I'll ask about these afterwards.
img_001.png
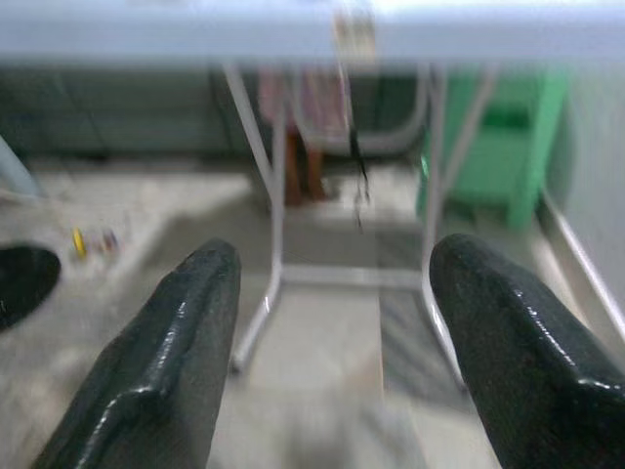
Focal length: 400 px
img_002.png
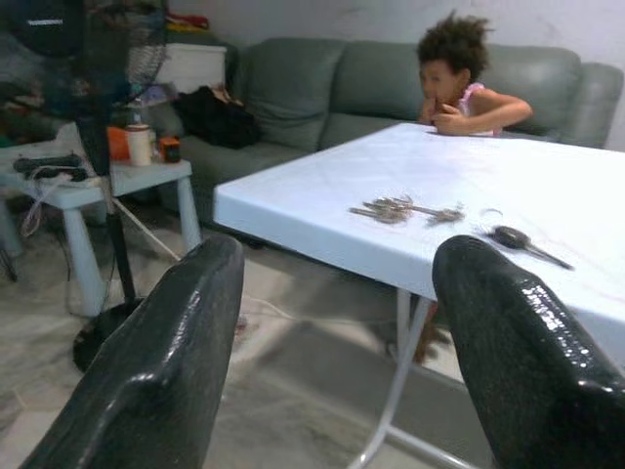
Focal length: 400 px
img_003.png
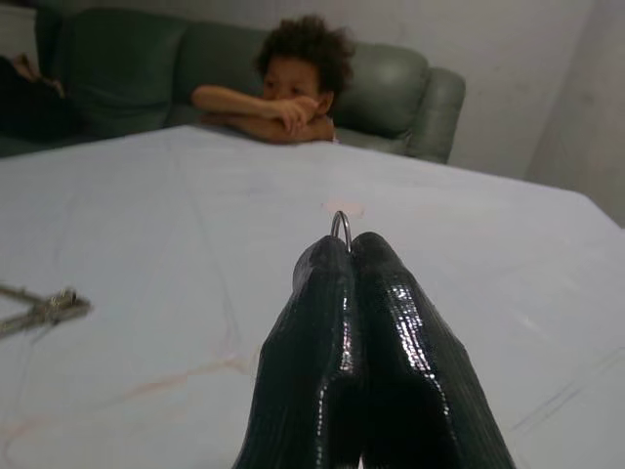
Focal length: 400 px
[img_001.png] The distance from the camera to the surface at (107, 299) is 1048 mm.
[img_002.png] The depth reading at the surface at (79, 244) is 1248 mm.
